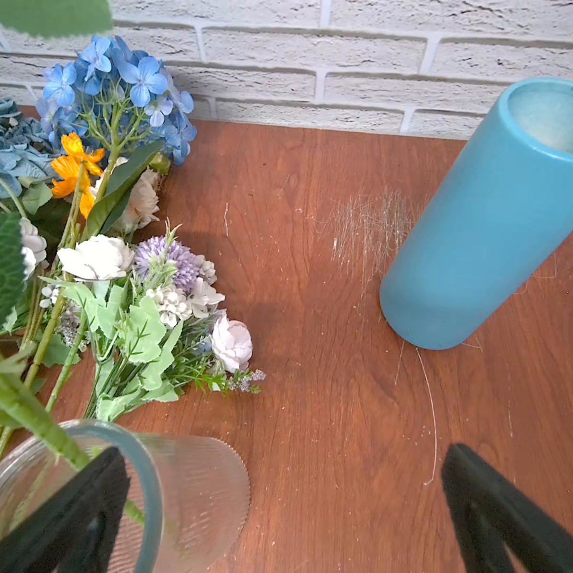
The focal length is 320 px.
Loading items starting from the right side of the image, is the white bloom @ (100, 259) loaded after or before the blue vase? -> After
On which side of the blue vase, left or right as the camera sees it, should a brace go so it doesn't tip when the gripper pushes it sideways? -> Right
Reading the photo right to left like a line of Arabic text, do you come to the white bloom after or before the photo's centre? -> After
